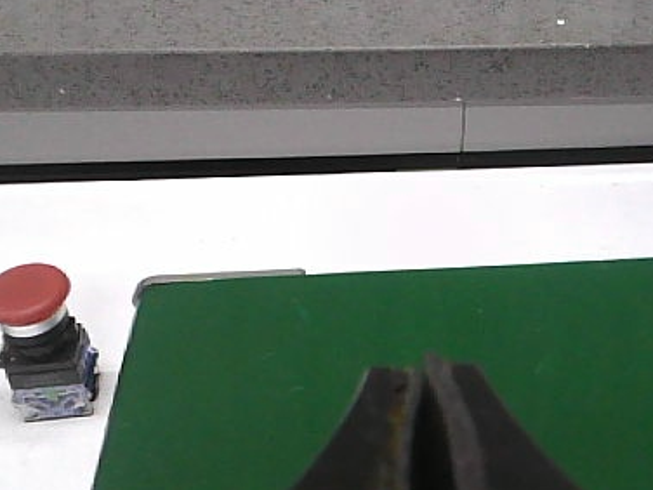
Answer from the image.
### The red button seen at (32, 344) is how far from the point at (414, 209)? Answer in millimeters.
251

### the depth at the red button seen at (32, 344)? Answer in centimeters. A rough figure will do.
41

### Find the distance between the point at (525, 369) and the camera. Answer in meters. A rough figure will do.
0.36

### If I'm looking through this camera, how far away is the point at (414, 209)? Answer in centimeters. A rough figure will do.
56

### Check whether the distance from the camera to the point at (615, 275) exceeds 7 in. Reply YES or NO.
YES

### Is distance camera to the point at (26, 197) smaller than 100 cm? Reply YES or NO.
YES

